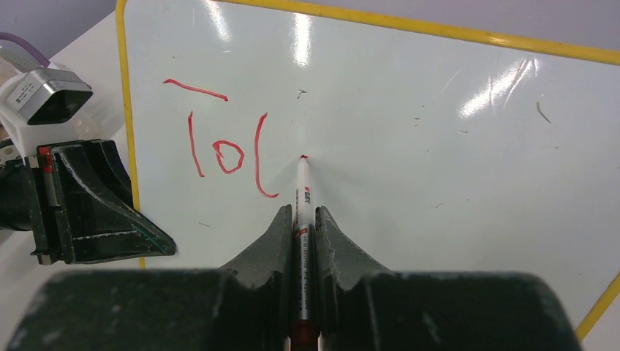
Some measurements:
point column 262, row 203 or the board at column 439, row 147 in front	the board at column 439, row 147
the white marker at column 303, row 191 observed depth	164 millimeters
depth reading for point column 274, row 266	80 millimeters
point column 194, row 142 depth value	236 millimeters
